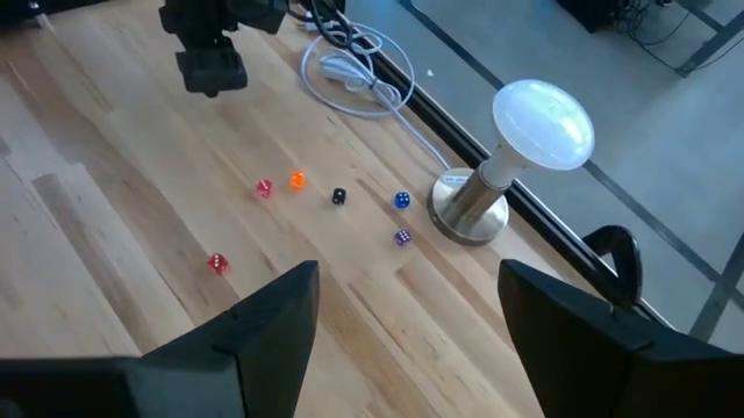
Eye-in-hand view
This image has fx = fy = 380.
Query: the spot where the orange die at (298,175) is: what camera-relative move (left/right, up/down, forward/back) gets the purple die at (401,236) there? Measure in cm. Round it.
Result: 12 cm left; 7 cm up; 1 cm forward.
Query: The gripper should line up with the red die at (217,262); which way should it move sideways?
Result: Left.
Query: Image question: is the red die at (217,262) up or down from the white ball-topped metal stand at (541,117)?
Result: Down.
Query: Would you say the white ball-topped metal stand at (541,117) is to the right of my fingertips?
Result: Yep.
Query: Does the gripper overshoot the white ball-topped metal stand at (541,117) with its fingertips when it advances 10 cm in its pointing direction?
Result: Nope.
